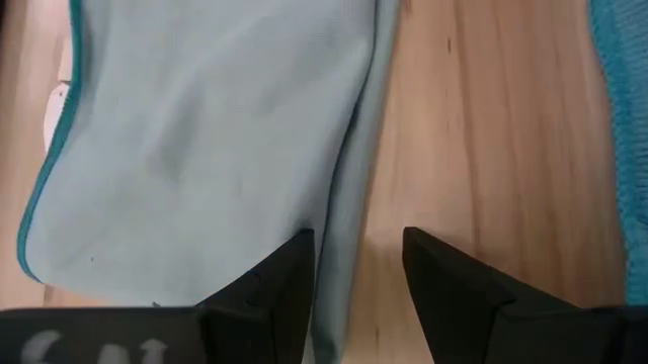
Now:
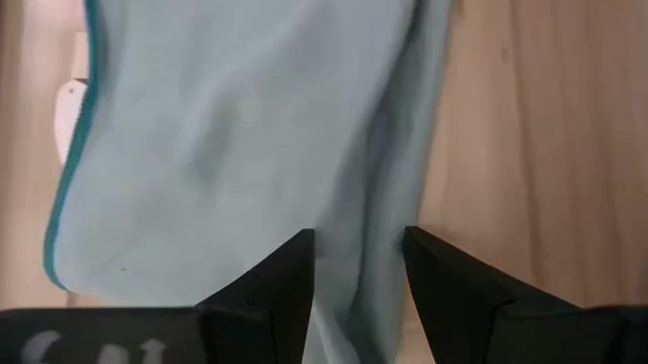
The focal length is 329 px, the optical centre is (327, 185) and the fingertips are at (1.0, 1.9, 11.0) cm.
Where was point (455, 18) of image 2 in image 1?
[403, 14]
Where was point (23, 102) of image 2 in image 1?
[19, 104]
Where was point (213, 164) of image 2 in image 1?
[178, 158]
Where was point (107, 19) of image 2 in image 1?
[92, 20]
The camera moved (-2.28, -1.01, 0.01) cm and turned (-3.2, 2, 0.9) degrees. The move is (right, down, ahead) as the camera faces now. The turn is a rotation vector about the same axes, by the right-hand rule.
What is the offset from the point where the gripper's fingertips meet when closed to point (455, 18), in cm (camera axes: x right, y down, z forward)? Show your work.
In image 1: (403, 14)
Lens distortion: small
With the camera's turn undone = (403, 14) rotated by (3.2, -2, -0.9) degrees = (390, -10)
Parallax in x = 390 - 455 = -65 px
Pixels from centre = 390 - 327 = 63 px
Depth = (focal length × move right - pixels from centre × move ahead) / parallax = (329 × (-2.28) - 63 × 0.01) / (-65) = (-750.12 - 0.63) / (-65) = -750.75 / (-65) = 11.6 cm
Right of the camera = (x - centre x) × depth / focal length = (455 - 327) × 11.6 / 329 = 4.5 cm
Down from the camera = (y - centre y) × depth / focal length = (18 - 185) × 11.6 / 329 = -5.9 cm
From the fingertips = (right, down, depth) - fingertips = (4.5, -5.9, 11.6) - (1.0, 1.9, 11.0) = (3.5, -7.8, 0.6) cm
Between the fingers? no
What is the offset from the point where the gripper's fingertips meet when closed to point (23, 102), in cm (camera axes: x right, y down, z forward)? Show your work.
In image 1: (19, 104)
Lens distortion: small
With the camera's turn undone = (19, 104) rotated by (3.2, -2, -0.9) degrees = (-10, 86)
Parallax in x = -10 - 23 = -33 px
Pixels from centre = -10 - 327 = -337 px
Depth = (focal length × move right - pixels from centre × move ahead) / parallax = (329 × (-2.28) - (-337) × 0.01) / (-33) = (-750.12 - (-3.37)) / (-33) = -746.75 / (-33) = 22.6 cm
Right of the camera ≈ -21.1 cm
Down from the camera ≈ -5.8 cm
From the fingertips = (right, down, depth) - fingertips = (-21.1, -5.8, 22.6) - (1.0, 1.9, 11.0) = (-22.1, -7.7, 11.6) cm
Between the fingers? no
